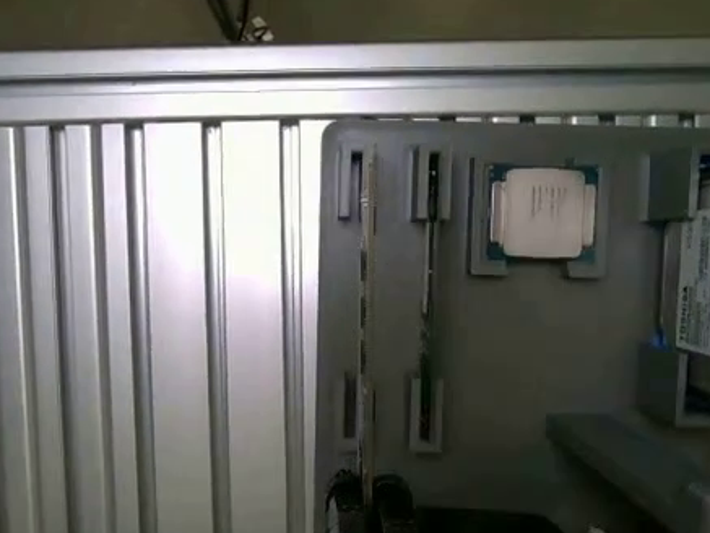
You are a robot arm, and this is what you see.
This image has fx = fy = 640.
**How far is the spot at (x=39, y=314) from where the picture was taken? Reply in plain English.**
From the look of it, the spot at (x=39, y=314) is 31.9cm from the camera.

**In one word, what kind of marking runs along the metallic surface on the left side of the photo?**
Grooves

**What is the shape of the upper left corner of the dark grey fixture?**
The upper left corner of the fixture is rounded.

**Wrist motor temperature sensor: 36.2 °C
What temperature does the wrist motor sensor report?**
36.2 °C

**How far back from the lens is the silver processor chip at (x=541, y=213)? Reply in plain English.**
From the lens, the silver processor chip at (x=541, y=213) is about 30.8cm away.

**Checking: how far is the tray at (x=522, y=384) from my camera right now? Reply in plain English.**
Relative to the camera, the tray at (x=522, y=384) sits at a depth of 32.2cm.

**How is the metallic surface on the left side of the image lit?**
Brightly, with strong glare

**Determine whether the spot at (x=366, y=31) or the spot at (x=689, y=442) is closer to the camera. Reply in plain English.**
Of the spot at (x=689, y=442) and the spot at (x=366, y=31), the one nearer the lens is the spot at (x=689, y=442).

